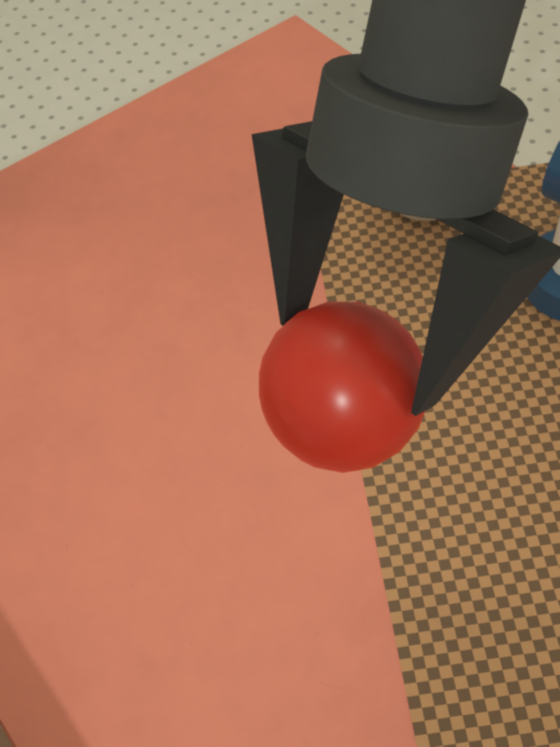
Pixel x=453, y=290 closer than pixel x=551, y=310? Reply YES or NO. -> YES
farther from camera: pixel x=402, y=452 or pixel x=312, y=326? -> pixel x=402, y=452
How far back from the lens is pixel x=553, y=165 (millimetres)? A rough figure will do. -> 686 mm
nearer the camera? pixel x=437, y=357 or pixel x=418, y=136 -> pixel x=418, y=136
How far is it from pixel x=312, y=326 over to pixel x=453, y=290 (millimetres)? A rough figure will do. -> 76 mm
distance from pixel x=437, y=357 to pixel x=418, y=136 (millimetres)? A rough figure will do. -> 95 mm
